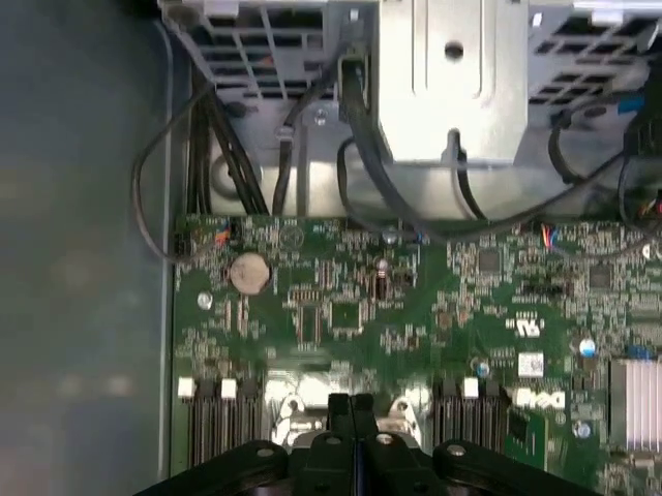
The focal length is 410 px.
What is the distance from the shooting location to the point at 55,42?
122mm

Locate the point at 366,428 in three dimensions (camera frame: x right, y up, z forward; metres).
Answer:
(0.012, -0.054, 0.125)

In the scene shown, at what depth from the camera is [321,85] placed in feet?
0.638

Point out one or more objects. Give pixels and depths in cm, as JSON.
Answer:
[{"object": "round silver battery", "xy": [249, 271], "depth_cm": 20.5}]

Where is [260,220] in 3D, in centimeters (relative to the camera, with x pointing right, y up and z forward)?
(-3.5, 1.6, 21.2)

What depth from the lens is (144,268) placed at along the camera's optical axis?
18.4 centimetres

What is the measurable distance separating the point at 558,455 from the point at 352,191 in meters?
0.174

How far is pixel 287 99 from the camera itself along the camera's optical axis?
0.217 m

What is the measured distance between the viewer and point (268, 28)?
0.151m

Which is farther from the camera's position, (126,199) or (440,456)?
(126,199)

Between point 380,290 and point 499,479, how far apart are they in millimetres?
109

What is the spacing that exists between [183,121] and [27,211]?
0.125m

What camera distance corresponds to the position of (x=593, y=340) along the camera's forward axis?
0.689ft

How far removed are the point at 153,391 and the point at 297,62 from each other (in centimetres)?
16.6

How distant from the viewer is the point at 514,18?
13.1 centimetres

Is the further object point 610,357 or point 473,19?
point 610,357

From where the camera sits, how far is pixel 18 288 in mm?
108

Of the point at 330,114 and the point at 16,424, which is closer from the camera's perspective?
the point at 16,424
